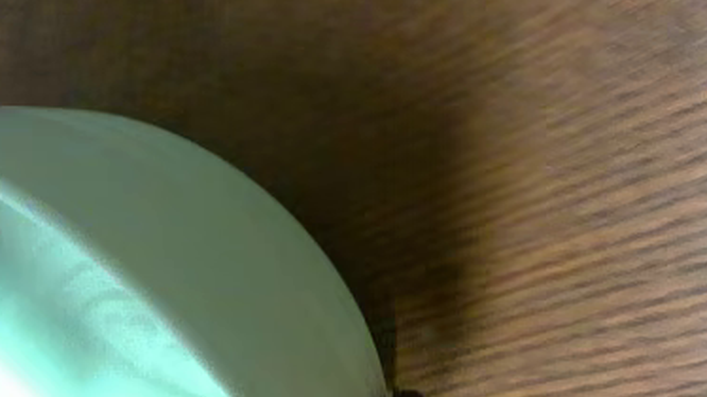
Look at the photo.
[INFO] the spot at (116, 76) camera depth: 106 mm.
[INFO] the spot at (116, 76) to the spot at (171, 371) dist: 54 mm.
[INFO] distance camera to the spot at (373, 210): 98 mm.
[INFO] the spot at (127, 373) depth value: 116 mm.
[INFO] the spot at (448, 146) vs the spot at (171, 371) closest: The spot at (448, 146).
[INFO] depth to the spot at (537, 261): 91 mm.
[INFO] measured distance the spot at (537, 261) to the spot at (373, 210): 26 mm.
